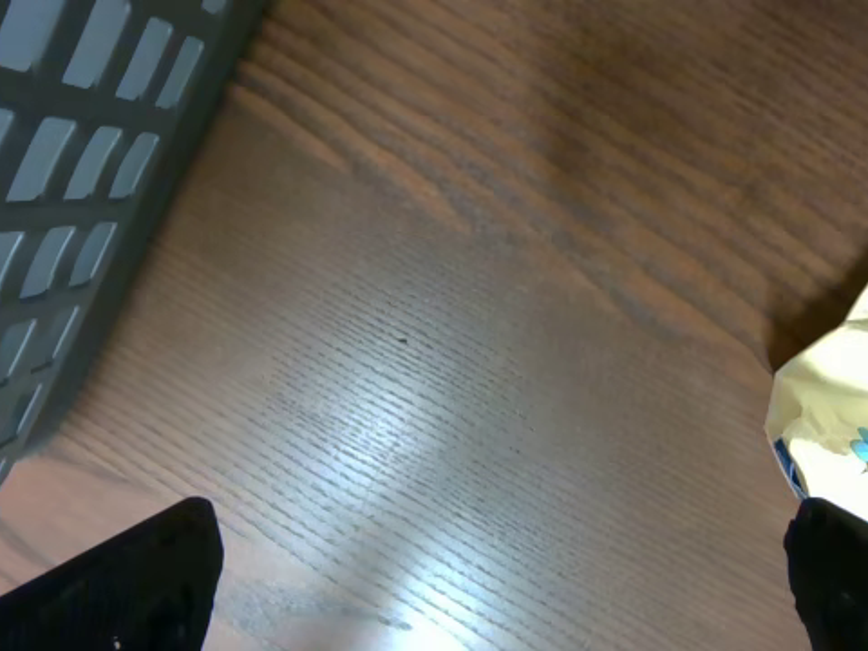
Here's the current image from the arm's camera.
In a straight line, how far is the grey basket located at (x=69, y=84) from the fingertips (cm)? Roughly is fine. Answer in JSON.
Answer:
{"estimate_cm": 16}
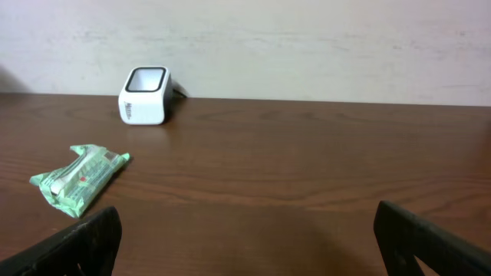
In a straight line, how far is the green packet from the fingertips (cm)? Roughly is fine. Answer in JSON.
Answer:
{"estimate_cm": 29}
